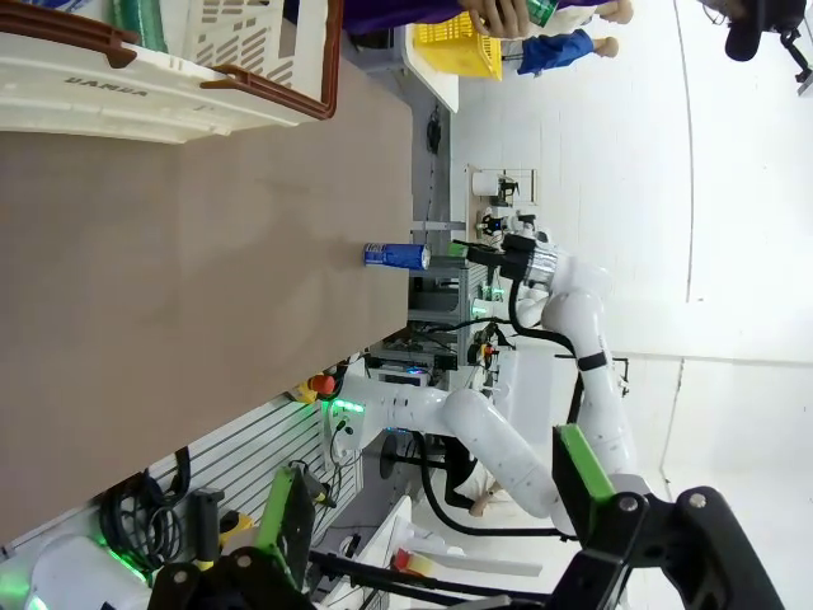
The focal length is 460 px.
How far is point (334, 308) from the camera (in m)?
0.856
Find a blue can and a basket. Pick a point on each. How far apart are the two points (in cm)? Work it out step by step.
Blue can: pixel (390, 254), depth ≈ 94.1 cm
Basket: pixel (450, 45), depth ≈ 112.3 cm
Difference across the image ≈ 63.8 cm
Depth difference = 112.3 - 94.1 = 18.2 cm
Total distance = sqrt(difference across the image^2 + depth difference^2) = sqrt(63.8^2 + 18.2^2) = 66.3 cm
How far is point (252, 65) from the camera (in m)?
0.402
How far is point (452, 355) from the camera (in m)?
2.774
